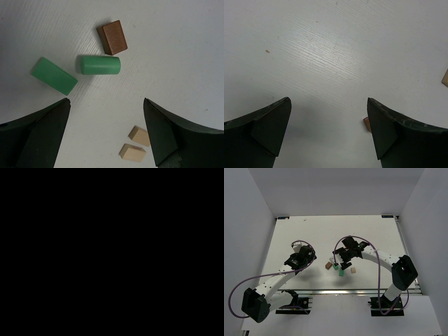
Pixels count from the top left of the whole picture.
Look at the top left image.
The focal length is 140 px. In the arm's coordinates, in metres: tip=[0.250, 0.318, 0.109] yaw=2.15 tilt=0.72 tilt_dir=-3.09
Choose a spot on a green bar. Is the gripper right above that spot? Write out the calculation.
Green bar: pixel (53, 76)
Spot straight below the gripper: (85, 81)
Offset right in the picture ≈ -0.049 m
Offset up in the picture ≈ 0.014 m
Picture right, in the arm's axes = (cos(yaw), sin(yaw)) = (cos(2.15), sin(2.15)) = (-0.547, 0.837)
Picture up, in the arm's axes = (-sin(yaw), cos(yaw)) = (-0.837, -0.547)
Move = offset right * picture right + offset up * picture up = -0.049 * (-0.547, 0.837) + 0.014 * (-0.837, -0.547) = (0.015, -0.049) m
Target = tip + move = (0.250, 0.318) + (0.015, -0.049) = (0.265, 0.269) m
Distance to move = sqrt(0.015^2 + (-0.049)^2) = 0.051 m
Lined up (within 0.02 m)? 0.051 >= 0.02, so no
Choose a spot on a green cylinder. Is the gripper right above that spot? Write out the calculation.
Green cylinder: pixel (100, 65)
Spot straight below the gripper: (85, 81)
Offset right in the picture ≈ 0.018 m
Offset up in the picture ≈ 0.030 m
Picture right, in the arm's axes = (cos(yaw), sin(yaw)) = (cos(2.15), sin(2.15)) = (-0.547, 0.837)
Picture up, in the arm's axes = (-sin(yaw), cos(yaw)) = (-0.837, -0.547)
Move = offset right * picture right + offset up * picture up = 0.018 * (-0.547, 0.837) + 0.030 * (-0.837, -0.547) = (-0.035, -0.001) m
Target = tip + move = (0.250, 0.318) + (-0.035, -0.001) = (0.215, 0.317) m
Distance to move = sqrt((-0.035)^2 + (-0.001)^2) = 0.035 m
Lined up (within 0.02 m)? 0.035 >= 0.02, so no
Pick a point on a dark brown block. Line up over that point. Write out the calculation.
Dark brown block: pixel (112, 37)
Spot straight below the gripper: (85, 81)
Offset right in the picture ≈ 0.035 m
Offset up in the picture ≈ 0.070 m
Picture right, in the arm's axes = (cos(yaw), sin(yaw)) = (cos(2.15), sin(2.15)) = (-0.547, 0.837)
Picture up, in the arm's axes = (-sin(yaw), cos(yaw)) = (-0.837, -0.547)
Move = offset right * picture right + offset up * picture up = 0.035 * (-0.547, 0.837) + 0.070 * (-0.837, -0.547) = (-0.078, -0.009) m
Target = tip + move = (0.250, 0.318) + (-0.078, -0.009) = (0.172, 0.309) m
Distance to move = sqrt((-0.078)^2 + (-0.009)^2) = 0.079 m
Already lined up (within 0.02 m)? 0.079 >= 0.02, so no
